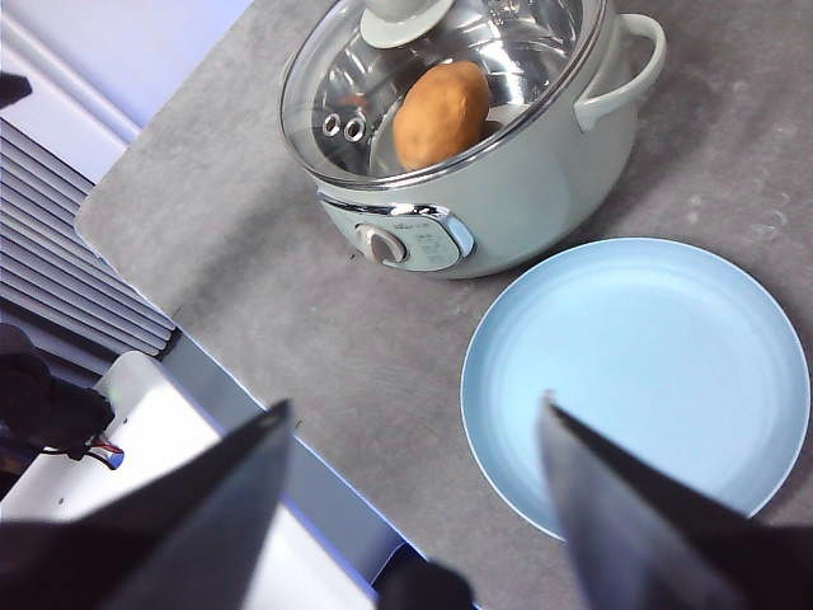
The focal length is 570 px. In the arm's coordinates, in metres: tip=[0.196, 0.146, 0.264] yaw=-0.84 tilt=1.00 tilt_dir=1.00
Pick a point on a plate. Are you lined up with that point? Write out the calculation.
Plate: at (637, 381)
Spot straight below the gripper: (581, 575)
Error right in the image ≈ 0.053 m
Error up in the image ≈ 0.108 m
Image right, in the arm's axes = (cos(yaw), sin(yaw)) = (cos(-0.84), sin(-0.84)) = (0.667, -0.745)
Image up, in the arm's axes = (-sin(yaw), cos(yaw)) = (0.745, 0.667)
Move = error right × image right + error up × image up = 0.053 × (0.667, -0.745) + 0.108 × (0.745, 0.667) = (0.116, 0.033) m
New position = tip + move = (0.196, 0.146) + (0.116, 0.033) = (0.312, 0.179) m
Distance to move = √(0.116² + 0.033²) = 0.121 m
Lined up (within 0.02 m)? 0.121 ≥ 0.02, so no
